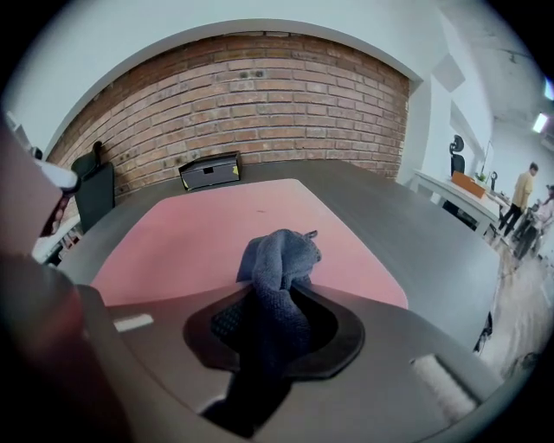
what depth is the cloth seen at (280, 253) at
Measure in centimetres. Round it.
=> 10
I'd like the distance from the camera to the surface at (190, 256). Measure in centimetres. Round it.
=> 16
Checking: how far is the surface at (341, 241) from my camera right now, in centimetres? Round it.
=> 16
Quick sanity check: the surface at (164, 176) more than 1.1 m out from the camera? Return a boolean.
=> False
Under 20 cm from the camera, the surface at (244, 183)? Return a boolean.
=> False
